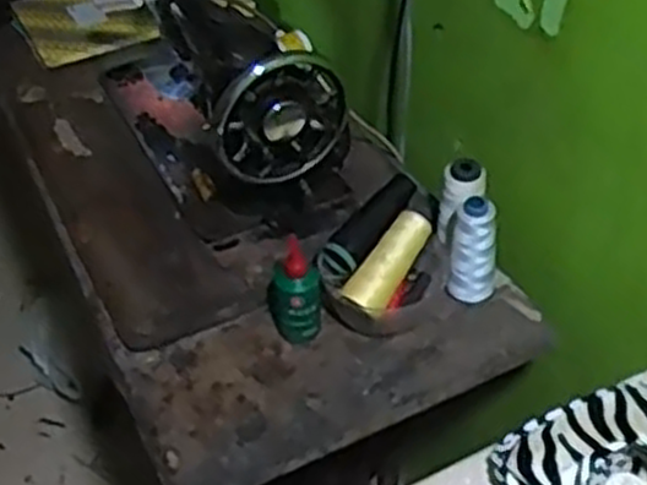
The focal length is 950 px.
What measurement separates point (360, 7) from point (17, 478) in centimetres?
106.9

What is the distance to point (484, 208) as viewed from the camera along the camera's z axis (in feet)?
2.944

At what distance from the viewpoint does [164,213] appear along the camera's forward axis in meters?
1.031

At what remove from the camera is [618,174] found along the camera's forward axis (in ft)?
2.778

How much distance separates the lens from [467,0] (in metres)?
0.959

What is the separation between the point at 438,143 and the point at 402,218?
0.204 metres

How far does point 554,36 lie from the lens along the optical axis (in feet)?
2.791

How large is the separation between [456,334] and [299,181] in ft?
0.706

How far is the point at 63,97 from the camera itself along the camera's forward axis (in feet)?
3.969

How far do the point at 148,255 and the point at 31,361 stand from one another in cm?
94.9

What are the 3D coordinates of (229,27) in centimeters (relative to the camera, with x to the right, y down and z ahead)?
(-9.6, -22.0, 96.1)

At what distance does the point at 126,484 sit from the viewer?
1690 mm

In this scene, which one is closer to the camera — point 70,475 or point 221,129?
point 221,129

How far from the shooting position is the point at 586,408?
77.6 centimetres

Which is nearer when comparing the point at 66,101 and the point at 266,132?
the point at 266,132

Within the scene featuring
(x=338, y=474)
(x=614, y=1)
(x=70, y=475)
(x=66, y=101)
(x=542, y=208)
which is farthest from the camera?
(x=70, y=475)

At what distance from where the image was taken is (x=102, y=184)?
3.538 ft

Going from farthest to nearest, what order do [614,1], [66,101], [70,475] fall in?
1. [70,475]
2. [66,101]
3. [614,1]

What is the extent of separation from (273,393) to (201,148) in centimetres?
36.6

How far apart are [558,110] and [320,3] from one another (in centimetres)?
56.0

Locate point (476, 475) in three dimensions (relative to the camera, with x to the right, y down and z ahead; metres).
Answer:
(0.126, 0.192, 0.801)

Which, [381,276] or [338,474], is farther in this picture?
[338,474]

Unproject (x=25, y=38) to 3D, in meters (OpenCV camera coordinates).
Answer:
(-0.431, -0.294, 1.351)
